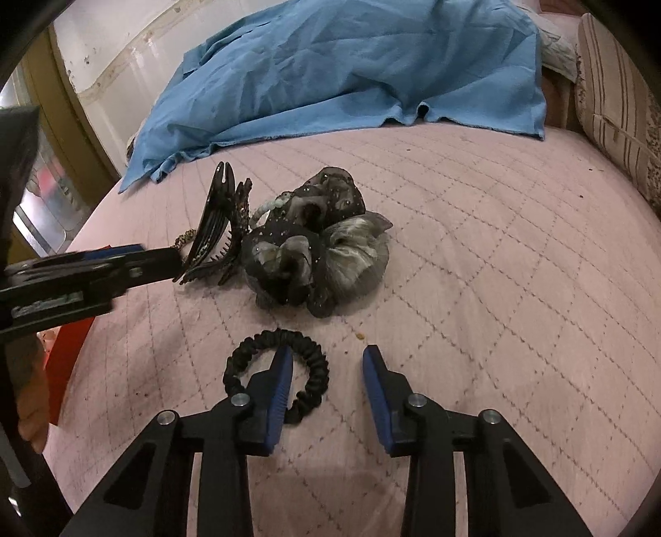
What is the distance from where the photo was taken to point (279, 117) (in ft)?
1.27

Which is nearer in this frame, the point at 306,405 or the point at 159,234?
the point at 306,405

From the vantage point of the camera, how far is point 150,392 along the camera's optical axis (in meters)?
0.14

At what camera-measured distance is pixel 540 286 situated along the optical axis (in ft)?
0.40

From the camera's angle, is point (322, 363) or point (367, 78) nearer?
point (322, 363)

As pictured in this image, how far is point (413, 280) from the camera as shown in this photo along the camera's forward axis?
0.15 meters

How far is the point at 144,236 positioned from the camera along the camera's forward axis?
29.1 centimetres

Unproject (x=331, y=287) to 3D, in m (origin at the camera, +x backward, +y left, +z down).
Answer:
(-0.141, -0.003, 0.002)

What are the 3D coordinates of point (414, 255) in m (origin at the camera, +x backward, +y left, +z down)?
(-0.163, -0.060, -0.019)

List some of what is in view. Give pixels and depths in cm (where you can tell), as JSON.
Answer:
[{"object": "bed", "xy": [475, 231], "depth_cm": 16.2}, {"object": "sheer gauzy scrunchie", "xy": [318, 256], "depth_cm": 13.8}, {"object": "black hair tie", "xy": [316, 372]}]

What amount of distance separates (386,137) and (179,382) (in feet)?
1.16

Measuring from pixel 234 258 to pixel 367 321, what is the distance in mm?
104

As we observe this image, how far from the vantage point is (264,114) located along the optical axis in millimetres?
404

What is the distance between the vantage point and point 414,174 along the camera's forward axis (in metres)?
0.22

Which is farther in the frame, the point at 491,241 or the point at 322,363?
the point at 491,241

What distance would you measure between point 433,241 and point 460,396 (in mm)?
108

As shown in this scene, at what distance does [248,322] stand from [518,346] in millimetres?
166

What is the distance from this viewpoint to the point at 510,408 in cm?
8.8
